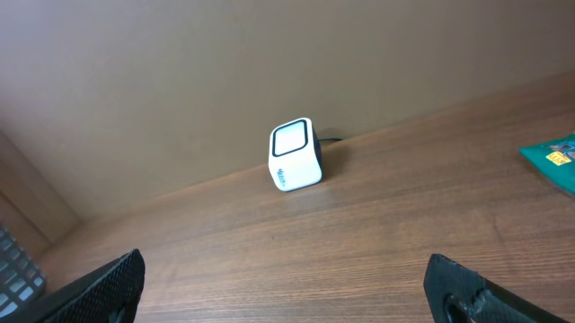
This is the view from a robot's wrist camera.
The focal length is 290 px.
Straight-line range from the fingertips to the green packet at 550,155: 0.376 metres.
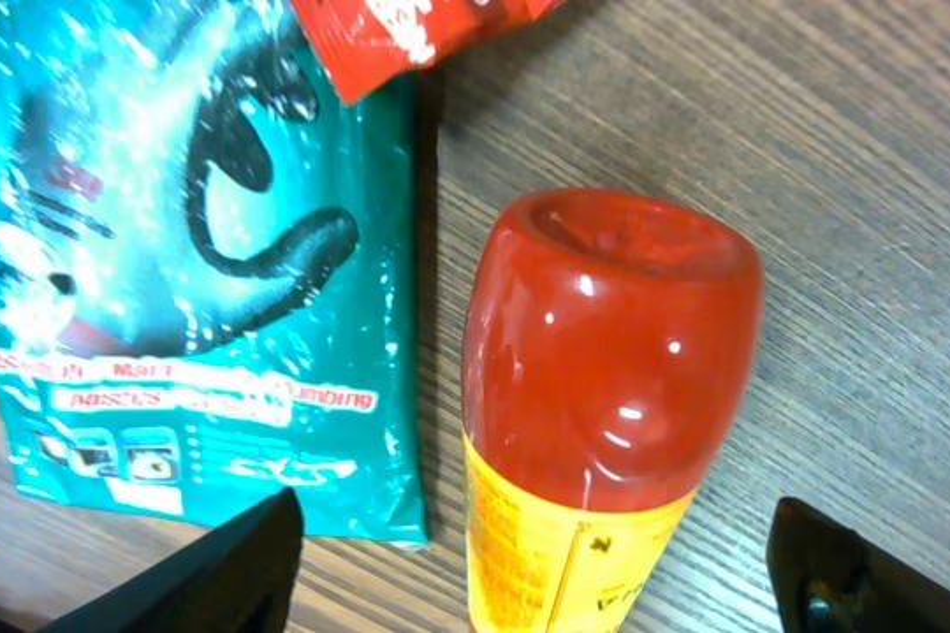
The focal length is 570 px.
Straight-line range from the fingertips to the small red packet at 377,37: 0.099 metres.
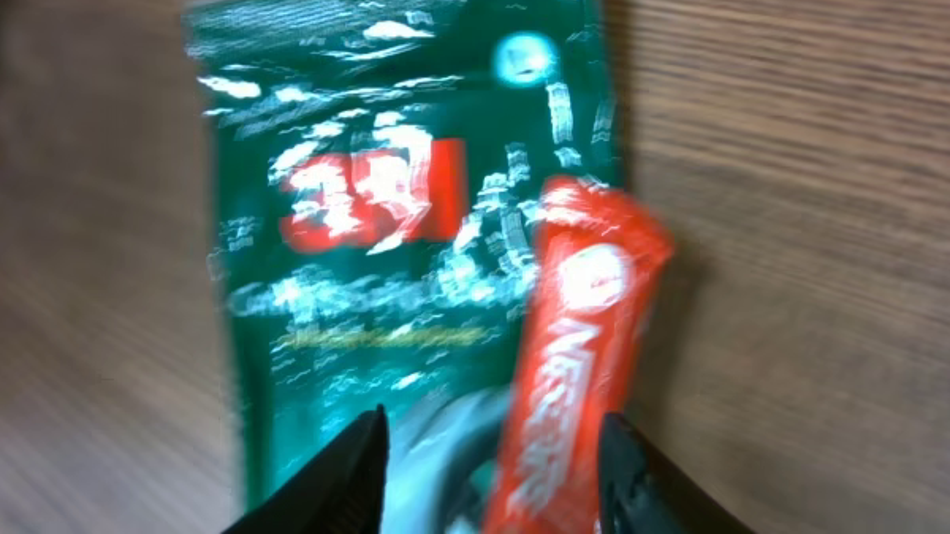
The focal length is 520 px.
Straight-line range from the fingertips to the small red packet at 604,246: 0.054 metres.
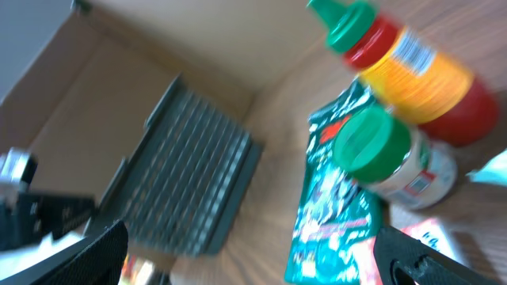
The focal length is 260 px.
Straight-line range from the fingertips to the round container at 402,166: 0.156 metres.
